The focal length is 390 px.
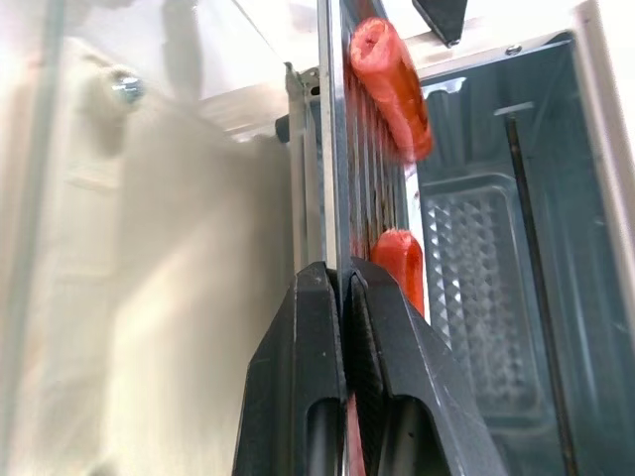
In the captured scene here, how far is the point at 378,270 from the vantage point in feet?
0.28

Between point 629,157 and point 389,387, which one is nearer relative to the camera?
point 389,387

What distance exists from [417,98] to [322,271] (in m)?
0.10

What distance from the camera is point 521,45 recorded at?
206 mm

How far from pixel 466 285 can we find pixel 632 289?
15.0 centimetres

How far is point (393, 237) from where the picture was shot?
121mm

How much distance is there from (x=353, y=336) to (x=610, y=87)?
0.603 feet

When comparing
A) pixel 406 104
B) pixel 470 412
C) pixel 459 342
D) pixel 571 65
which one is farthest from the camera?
pixel 459 342

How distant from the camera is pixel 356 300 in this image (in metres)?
0.08

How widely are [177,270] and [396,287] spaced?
0.13 m

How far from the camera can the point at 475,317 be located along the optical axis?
1.018 feet

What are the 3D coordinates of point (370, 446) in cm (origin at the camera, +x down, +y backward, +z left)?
(3.5, -6.5, -1.0)

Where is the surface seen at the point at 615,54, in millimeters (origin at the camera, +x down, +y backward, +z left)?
(-83, -176, -137)

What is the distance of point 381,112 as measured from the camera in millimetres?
154

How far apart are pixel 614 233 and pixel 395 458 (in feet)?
0.56

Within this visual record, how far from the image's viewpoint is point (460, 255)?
32.5cm

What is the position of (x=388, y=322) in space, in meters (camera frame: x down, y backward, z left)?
(0.015, -0.067, -0.013)

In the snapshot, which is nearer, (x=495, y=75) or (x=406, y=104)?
(x=406, y=104)

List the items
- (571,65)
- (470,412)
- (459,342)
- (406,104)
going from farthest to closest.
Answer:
1. (459,342)
2. (571,65)
3. (406,104)
4. (470,412)

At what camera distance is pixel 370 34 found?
121mm

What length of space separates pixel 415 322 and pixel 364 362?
1.1 centimetres

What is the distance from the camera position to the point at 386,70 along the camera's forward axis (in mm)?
123

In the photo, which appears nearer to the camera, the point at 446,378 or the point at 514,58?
the point at 446,378
